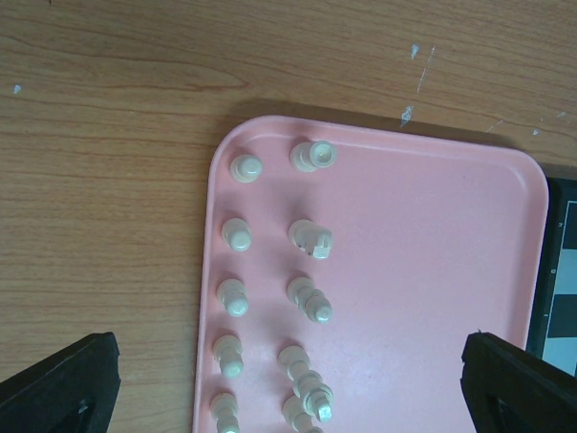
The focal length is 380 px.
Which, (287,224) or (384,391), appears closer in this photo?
(287,224)

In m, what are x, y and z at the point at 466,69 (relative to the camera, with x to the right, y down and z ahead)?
(0.112, -0.093, 0.235)

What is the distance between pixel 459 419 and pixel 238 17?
0.29 meters

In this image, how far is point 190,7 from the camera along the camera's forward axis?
190 mm

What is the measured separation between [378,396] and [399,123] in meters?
0.17

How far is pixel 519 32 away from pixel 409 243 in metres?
0.15

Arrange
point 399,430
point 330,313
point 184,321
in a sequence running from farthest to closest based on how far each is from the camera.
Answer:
point 399,430 → point 184,321 → point 330,313

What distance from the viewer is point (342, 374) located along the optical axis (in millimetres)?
232

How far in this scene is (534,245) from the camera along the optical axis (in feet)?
0.82

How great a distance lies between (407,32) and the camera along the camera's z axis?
0.22 m

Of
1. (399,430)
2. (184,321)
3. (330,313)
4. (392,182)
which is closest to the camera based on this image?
(330,313)

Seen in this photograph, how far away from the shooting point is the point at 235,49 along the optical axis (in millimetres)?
198

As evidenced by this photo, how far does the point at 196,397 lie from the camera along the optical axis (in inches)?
8.05

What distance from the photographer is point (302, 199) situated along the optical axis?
214mm

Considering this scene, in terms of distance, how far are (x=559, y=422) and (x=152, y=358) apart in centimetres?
19.2

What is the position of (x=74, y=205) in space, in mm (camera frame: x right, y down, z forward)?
(-107, -6, 186)

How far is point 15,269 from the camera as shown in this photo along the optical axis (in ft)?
0.60

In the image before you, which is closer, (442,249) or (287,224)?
(287,224)

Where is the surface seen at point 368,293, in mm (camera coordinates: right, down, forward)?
(50, 48, 231)

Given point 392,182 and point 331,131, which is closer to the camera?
point 331,131

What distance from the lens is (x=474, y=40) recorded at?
0.767ft
